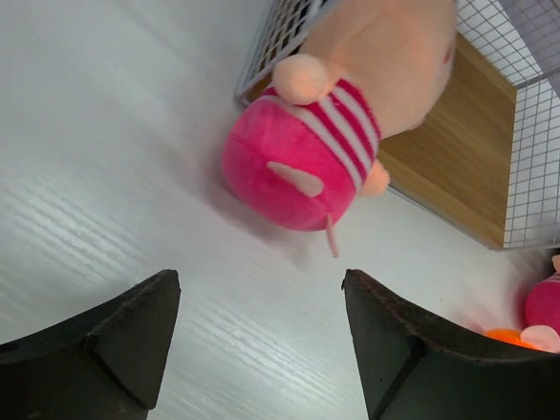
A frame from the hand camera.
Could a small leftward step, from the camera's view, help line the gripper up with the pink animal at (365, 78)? No.
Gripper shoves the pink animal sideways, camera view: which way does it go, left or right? Right.
